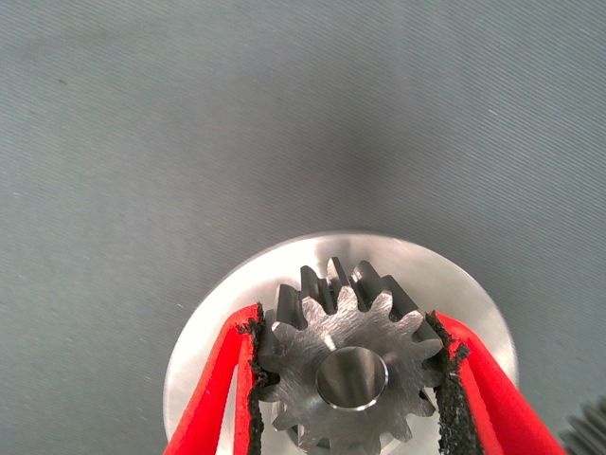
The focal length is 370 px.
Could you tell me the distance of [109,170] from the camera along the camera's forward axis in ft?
0.394

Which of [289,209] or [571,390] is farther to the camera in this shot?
[571,390]

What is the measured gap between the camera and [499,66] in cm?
12.5

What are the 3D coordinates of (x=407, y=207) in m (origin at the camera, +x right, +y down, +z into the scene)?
(0.035, -0.009, 0.132)

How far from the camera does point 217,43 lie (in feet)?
0.378

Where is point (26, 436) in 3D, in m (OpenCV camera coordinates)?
(-0.105, 0.076, 0.136)

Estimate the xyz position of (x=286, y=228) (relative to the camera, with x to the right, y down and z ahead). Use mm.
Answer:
(-8, -1, 129)

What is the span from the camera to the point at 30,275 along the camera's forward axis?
0.409ft

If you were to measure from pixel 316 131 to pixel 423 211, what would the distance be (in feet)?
0.157

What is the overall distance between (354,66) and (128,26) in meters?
0.072

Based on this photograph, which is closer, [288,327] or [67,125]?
[288,327]

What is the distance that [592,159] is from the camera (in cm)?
13.4

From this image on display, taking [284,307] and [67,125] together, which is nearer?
[284,307]

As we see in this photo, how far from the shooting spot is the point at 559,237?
139 millimetres

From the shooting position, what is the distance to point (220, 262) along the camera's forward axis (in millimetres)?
130

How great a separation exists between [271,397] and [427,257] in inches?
3.04

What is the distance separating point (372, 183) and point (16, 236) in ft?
0.399

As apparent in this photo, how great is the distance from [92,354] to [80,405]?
2.1 centimetres

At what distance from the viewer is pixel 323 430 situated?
81 millimetres

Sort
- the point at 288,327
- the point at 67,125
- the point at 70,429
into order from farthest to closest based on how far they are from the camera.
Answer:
the point at 70,429, the point at 67,125, the point at 288,327

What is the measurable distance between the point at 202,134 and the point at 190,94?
1.3 cm

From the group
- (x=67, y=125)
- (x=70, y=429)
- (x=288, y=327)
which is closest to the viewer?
(x=288, y=327)

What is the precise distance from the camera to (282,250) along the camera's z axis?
128mm
